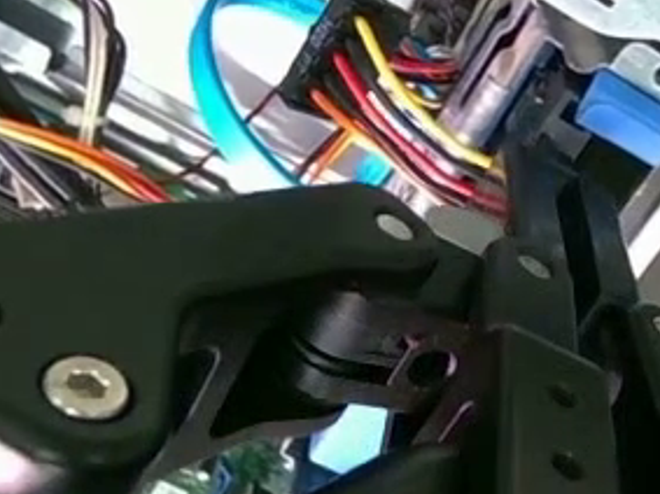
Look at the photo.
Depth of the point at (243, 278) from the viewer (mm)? 95 millimeters
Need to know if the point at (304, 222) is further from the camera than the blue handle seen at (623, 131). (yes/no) no
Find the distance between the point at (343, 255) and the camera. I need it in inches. 4.3 inches
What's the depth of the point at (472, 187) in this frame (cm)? 17.4 centimeters
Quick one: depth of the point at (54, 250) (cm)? 8.8 centimeters
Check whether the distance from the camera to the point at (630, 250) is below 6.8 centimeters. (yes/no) no
